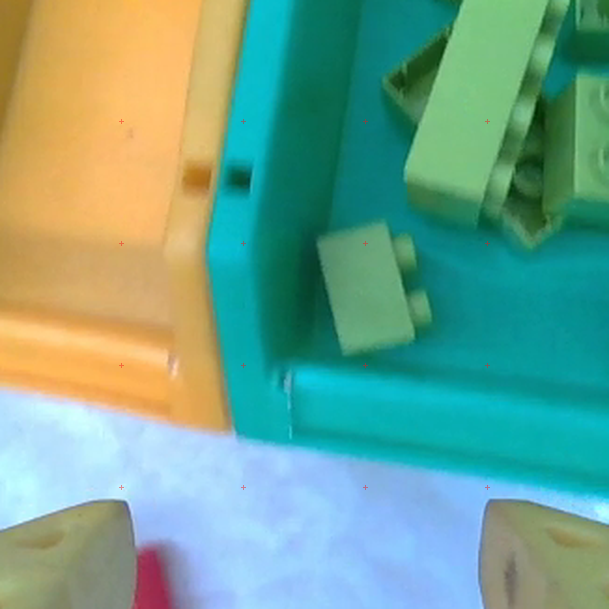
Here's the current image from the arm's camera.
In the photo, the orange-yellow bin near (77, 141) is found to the left of the gripper.
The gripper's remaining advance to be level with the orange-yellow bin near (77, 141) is 17.5 cm.
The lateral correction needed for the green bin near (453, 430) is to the right.
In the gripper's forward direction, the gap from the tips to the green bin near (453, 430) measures 7.1 cm.
